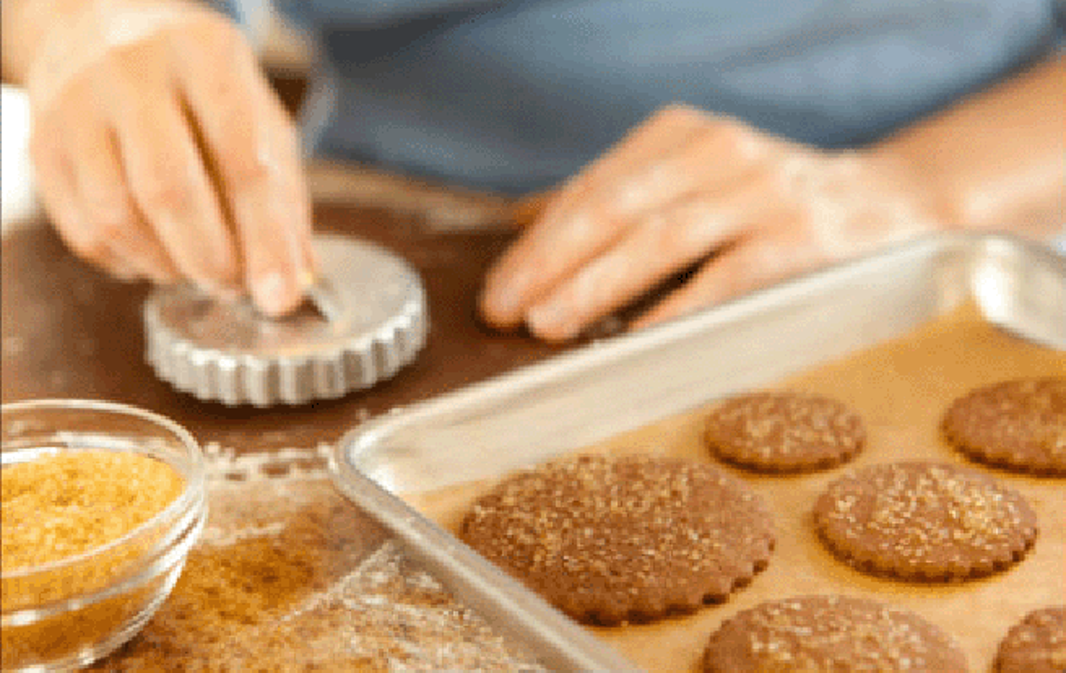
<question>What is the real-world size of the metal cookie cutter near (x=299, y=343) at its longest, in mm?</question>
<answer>89</answer>
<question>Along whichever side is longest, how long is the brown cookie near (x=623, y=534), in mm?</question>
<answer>87</answer>
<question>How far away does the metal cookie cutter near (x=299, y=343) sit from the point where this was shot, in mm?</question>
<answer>683</answer>
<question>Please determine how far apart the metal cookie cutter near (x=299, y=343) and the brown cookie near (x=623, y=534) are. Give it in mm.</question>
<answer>138</answer>
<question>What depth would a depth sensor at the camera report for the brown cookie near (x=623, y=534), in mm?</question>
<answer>603</answer>
